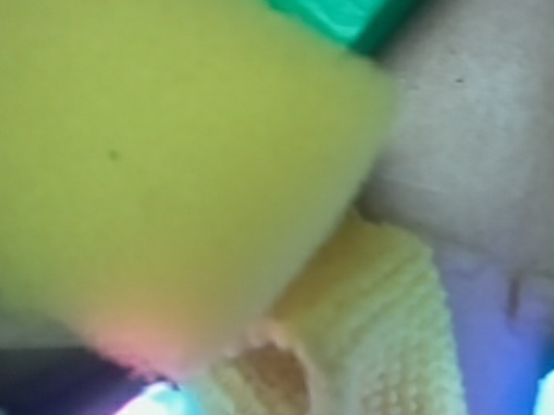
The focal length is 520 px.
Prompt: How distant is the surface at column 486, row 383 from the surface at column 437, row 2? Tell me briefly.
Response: 48 mm or so.

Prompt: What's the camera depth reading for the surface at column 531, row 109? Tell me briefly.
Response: Close to 59 mm.

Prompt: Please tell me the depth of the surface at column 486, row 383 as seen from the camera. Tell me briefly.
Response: Somewhere near 61 mm.

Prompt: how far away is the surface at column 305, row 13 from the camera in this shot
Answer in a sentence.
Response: That's 51 mm.

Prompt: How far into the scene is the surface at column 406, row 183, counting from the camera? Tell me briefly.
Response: Approximately 62 mm.

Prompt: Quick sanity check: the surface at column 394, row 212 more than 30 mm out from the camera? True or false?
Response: True.

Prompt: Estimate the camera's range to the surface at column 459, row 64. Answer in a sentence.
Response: It's about 61 mm away.

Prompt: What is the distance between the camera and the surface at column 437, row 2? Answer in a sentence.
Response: The surface at column 437, row 2 sits about 61 mm away.

